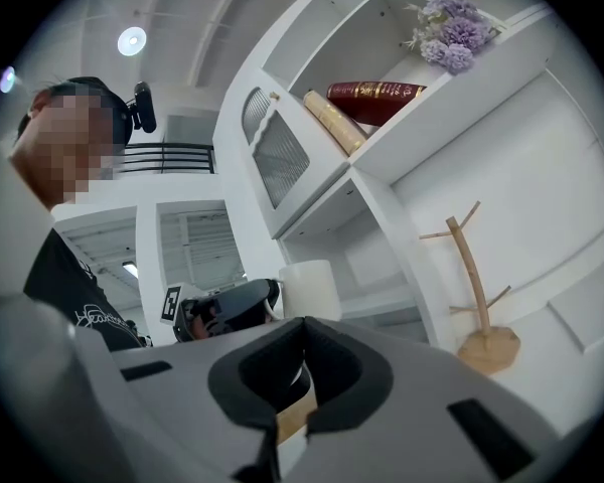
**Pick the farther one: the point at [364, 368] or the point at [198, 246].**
The point at [198, 246].

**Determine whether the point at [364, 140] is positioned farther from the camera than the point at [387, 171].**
Nope.

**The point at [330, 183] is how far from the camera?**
11.0 inches.

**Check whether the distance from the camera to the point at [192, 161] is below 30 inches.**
Nope.

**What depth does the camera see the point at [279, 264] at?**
36.6 inches.

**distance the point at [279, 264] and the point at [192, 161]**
88.1 inches.

